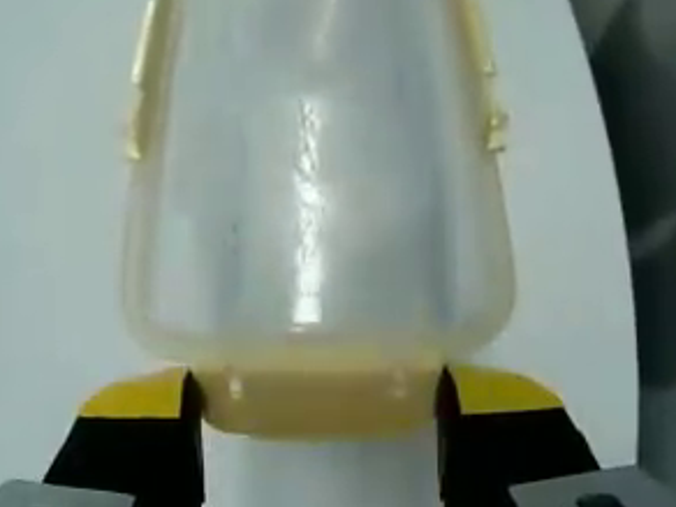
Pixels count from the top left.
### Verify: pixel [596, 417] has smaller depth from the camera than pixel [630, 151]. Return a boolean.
true

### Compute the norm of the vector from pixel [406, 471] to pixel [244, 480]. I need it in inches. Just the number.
3.1

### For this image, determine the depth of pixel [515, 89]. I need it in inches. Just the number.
10.3

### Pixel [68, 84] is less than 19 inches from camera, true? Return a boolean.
true

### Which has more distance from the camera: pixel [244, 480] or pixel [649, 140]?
pixel [649, 140]

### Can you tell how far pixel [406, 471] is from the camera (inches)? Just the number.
8.8

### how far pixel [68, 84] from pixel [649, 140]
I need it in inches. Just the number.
14.7

